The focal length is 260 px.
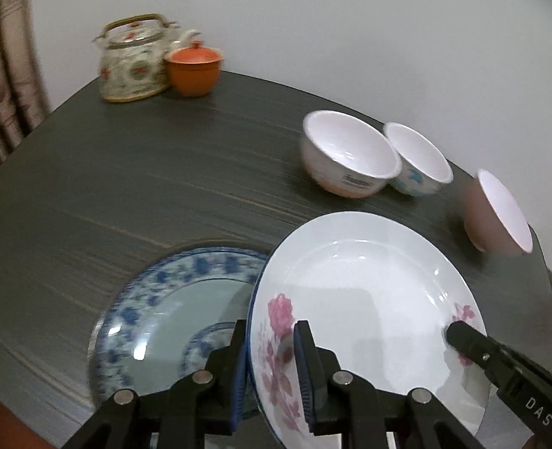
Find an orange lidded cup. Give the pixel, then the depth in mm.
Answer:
(194, 69), 271 mm

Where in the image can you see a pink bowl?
(495, 211)

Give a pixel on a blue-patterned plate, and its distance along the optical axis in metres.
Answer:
(158, 317), 0.149 metres

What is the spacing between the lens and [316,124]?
24.7 centimetres

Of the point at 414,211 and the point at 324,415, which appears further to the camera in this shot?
the point at 414,211

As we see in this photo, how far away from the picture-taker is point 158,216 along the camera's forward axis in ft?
0.691

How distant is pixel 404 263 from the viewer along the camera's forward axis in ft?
0.502

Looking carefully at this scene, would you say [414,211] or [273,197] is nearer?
[273,197]

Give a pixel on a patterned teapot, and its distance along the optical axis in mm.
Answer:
(134,60), 254 mm

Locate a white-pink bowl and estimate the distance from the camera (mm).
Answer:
[346,154], 266 mm

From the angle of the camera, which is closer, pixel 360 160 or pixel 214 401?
pixel 214 401

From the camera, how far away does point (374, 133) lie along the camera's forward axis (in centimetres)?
25.1

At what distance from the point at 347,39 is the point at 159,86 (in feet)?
0.921

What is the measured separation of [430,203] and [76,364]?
0.419 m

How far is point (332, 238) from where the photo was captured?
0.147m

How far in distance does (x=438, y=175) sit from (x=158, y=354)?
36.4 centimetres

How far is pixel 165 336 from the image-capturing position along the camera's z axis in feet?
0.477

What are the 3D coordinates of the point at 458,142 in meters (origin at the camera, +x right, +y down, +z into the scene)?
(0.326, -0.159, 0.369)

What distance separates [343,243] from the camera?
15.0 cm

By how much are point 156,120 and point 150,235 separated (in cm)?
17.1

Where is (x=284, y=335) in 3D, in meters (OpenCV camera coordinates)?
(0.004, 0.051, 0.114)

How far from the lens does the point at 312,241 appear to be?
0.462 feet
